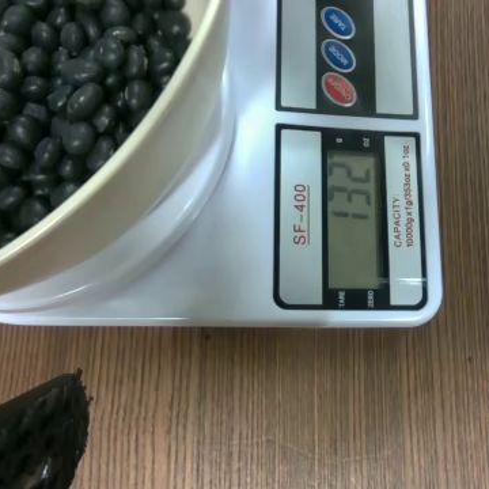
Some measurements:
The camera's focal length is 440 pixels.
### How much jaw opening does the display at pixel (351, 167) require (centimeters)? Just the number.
1.9

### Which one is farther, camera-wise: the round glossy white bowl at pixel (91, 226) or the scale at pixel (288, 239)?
scale

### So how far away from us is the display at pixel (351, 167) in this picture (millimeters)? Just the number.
164

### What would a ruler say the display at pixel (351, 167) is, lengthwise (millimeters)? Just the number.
51

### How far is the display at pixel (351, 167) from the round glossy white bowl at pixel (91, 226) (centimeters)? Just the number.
10.3

